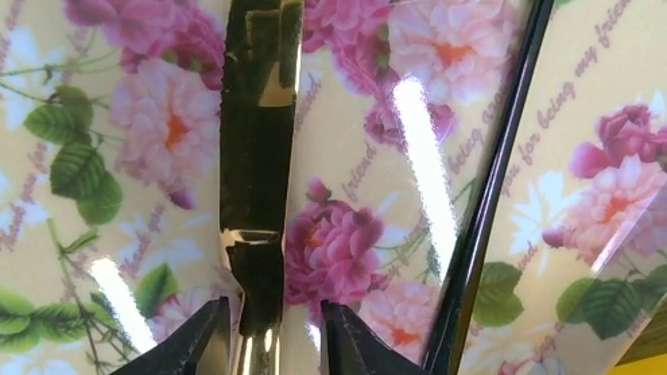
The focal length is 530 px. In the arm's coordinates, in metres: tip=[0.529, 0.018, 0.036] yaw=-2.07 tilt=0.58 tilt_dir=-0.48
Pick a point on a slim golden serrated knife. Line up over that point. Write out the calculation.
Slim golden serrated knife: at (264, 19)
Going straight down, the gripper lands at: (276, 315)
Offset right in the image ~ -0.002 m
Offset up in the image ~ 0.077 m
Image right, in the arm's axes = (cos(yaw), sin(yaw)) = (cos(-2.07), sin(-2.07)) = (-0.479, -0.878)
Image up, in the arm's axes = (-sin(yaw), cos(yaw)) = (0.878, -0.479)
Move = offset right * image right + offset up * image up = -0.002 * (-0.479, -0.878) + 0.077 * (0.878, -0.479) = (0.069, -0.035) m
New position = tip + move = (0.529, 0.018) + (0.069, -0.035) = (0.598, -0.017) m
Length of the move = sqrt(0.069**2 + (-0.035)**2) = 0.077 m
Lined up before the move (within 0.02 m)? 0.077 >= 0.02, so no
